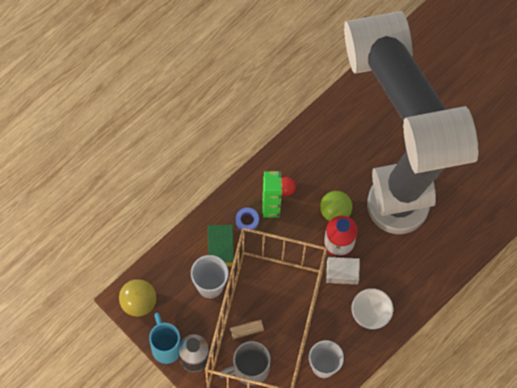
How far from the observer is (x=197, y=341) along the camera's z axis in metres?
3.479

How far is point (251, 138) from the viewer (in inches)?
182.93

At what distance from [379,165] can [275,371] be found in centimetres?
54.3

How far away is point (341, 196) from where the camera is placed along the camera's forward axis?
3.666m

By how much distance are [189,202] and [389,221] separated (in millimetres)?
1032

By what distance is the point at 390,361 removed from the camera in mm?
4451

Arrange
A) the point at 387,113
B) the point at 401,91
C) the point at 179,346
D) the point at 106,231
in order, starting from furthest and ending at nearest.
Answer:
1. the point at 106,231
2. the point at 387,113
3. the point at 179,346
4. the point at 401,91

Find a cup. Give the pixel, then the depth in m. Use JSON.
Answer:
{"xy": [325, 358], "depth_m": 3.610}

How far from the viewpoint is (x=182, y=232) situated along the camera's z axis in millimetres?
3700

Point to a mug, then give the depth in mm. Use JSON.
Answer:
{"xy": [165, 341], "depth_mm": 3617}

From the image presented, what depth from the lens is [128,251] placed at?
453.7cm

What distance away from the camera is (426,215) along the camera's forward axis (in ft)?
12.097

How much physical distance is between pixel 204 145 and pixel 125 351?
25.06 inches

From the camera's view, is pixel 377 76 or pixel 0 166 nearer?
pixel 377 76

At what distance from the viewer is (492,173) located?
3755 mm

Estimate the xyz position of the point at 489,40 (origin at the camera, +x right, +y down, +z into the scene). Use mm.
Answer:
(552, -365, 3858)

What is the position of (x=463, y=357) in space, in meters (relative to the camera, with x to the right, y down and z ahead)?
(0.564, 0.451, 4.457)

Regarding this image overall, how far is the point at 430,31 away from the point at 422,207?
1.649ft

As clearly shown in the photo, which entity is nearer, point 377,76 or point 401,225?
point 377,76
